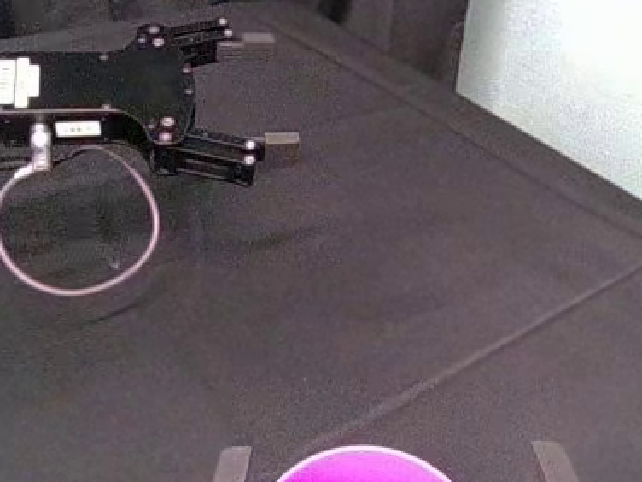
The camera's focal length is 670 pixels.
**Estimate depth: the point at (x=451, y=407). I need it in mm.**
341 mm

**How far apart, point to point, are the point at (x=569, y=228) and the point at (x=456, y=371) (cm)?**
16.6 cm

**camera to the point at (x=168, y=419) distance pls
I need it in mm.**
334 mm

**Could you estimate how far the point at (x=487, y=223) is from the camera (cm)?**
47.0 cm

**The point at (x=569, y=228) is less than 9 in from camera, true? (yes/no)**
no

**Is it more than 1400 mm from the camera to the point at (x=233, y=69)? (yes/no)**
no

